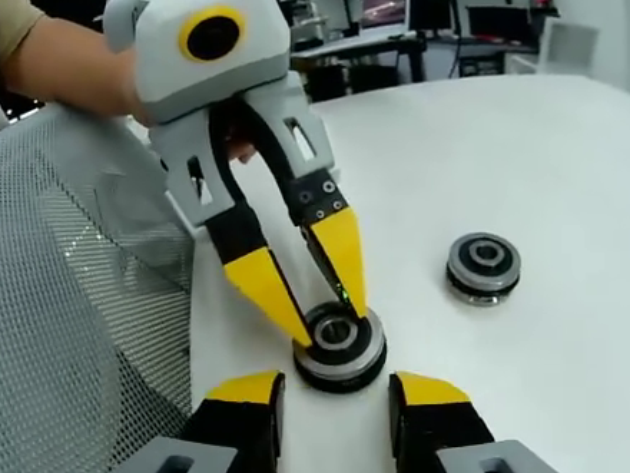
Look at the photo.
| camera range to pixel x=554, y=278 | 13.9 cm |
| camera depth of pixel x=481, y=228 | 18.8 cm |
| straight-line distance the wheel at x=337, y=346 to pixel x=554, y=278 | 13.6 cm |
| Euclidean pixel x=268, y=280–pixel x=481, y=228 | 15.2 cm |
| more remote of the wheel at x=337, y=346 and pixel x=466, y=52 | Pixel x=466, y=52 |
